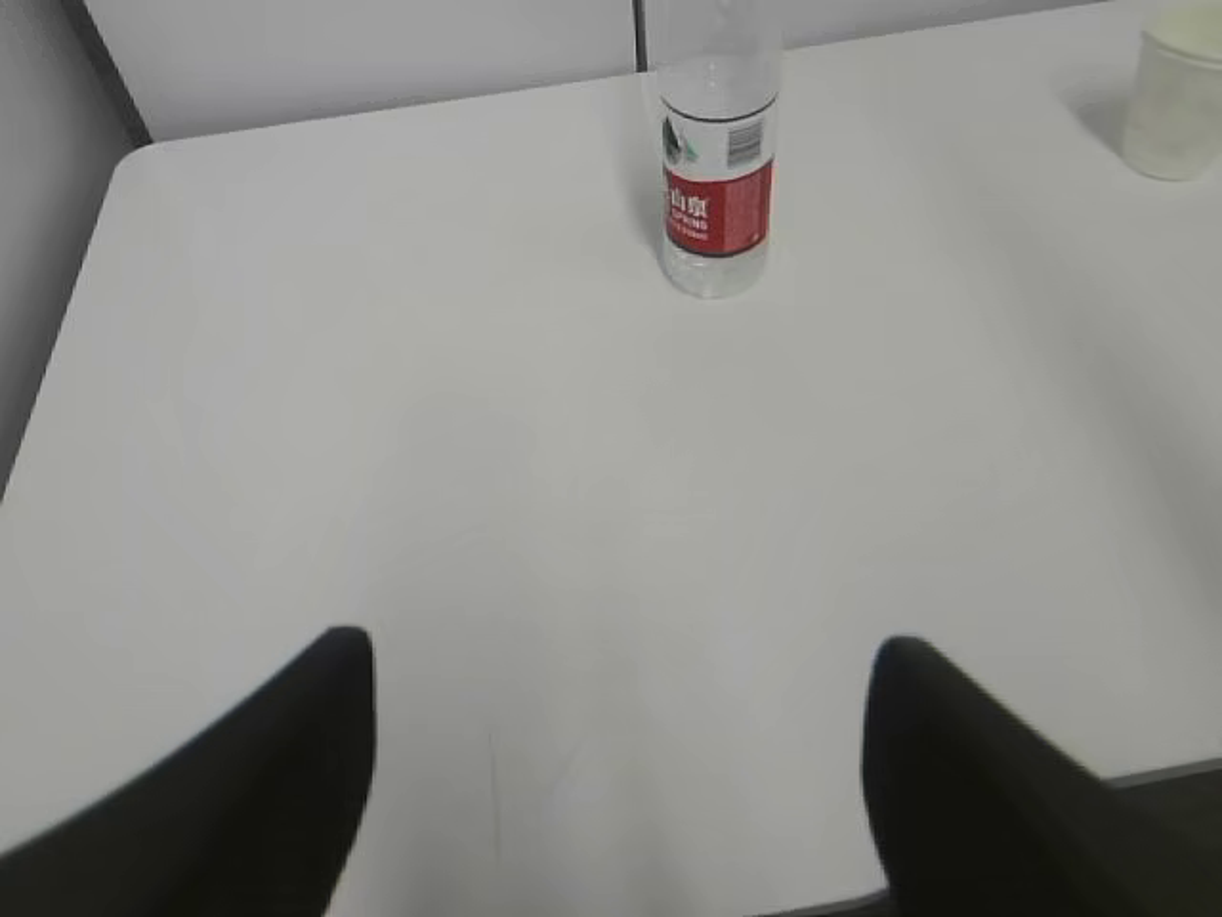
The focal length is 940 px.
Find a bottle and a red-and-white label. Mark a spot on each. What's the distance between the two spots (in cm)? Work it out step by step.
Bottle: at (718, 62), depth ≈ 44.8 cm
Red-and-white label: at (718, 161), depth ≈ 48.2 cm
Gap across the image ≈ 3.7 cm
Depth gap = 48.2 − 44.8 = 3.4 cm
Total distance = √(gap across the image² + depth gap²) = √(3.7² + 3.4²) = 5.0 cm
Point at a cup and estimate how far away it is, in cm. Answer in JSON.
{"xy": [1173, 132], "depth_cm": 57.7}
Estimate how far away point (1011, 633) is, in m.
0.399
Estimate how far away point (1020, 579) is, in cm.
41.5
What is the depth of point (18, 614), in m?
0.450
